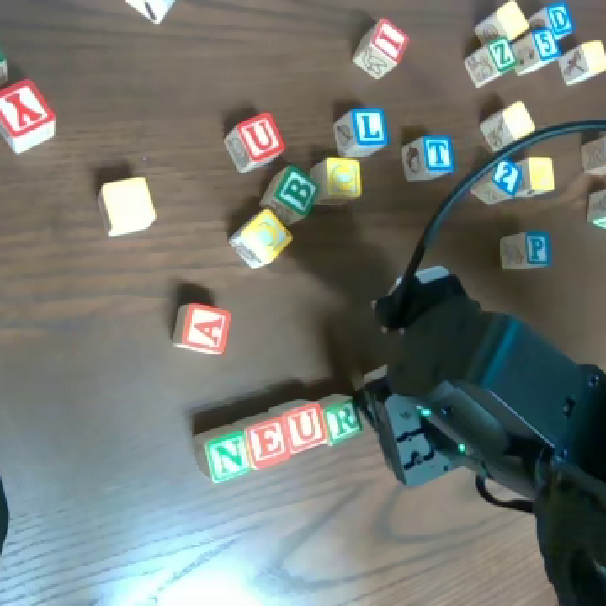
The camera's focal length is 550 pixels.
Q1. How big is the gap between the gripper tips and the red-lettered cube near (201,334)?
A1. 28.2 cm

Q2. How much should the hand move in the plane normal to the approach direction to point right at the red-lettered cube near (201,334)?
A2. left 4.4 cm; down 11.1 cm

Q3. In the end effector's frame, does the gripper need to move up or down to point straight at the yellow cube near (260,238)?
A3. down

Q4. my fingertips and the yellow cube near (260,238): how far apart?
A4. 31.0 cm

